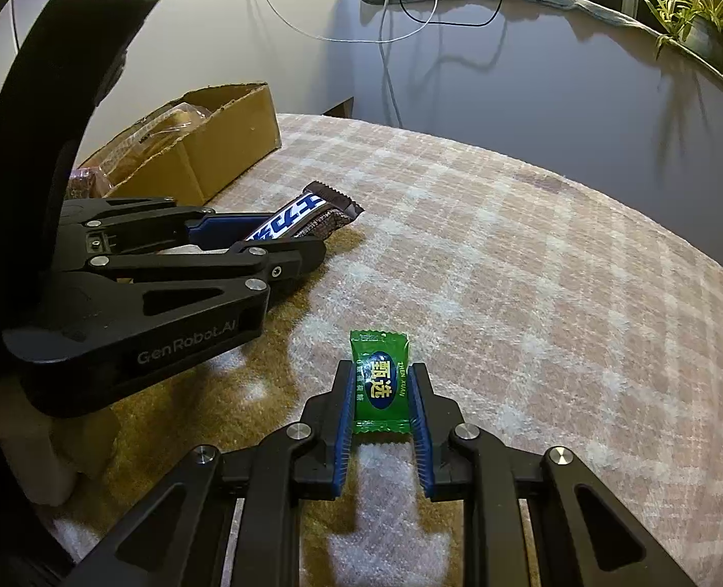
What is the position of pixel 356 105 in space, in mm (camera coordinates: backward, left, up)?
(-679, 16, 464)

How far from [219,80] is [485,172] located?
0.421 metres

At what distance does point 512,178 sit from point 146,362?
242 mm

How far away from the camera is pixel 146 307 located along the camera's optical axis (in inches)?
2.81

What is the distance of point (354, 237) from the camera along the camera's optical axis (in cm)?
18.0

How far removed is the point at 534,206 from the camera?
0.186m

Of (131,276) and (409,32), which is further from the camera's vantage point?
(409,32)

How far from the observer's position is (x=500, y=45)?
402mm

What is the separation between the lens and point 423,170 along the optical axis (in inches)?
8.50

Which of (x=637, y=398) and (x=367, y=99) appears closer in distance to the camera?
(x=637, y=398)

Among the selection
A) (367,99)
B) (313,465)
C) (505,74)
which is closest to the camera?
(313,465)

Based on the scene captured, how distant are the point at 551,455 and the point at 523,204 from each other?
0.176 meters

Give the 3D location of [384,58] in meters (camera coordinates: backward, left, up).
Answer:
(-0.544, -0.044, 0.510)

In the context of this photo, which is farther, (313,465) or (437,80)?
(437,80)

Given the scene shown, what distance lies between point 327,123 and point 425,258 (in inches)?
7.83

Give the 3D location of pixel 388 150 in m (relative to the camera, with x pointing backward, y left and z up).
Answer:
(-0.238, -0.021, 0.117)

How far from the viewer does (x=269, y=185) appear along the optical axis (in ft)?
0.727

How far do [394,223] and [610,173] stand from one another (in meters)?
0.579

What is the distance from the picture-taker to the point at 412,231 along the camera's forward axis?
0.589 feet

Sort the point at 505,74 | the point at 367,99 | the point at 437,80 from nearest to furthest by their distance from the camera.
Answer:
the point at 505,74, the point at 437,80, the point at 367,99

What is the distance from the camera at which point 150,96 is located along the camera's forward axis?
0.285 m

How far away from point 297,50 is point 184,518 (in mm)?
652

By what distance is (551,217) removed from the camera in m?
0.179
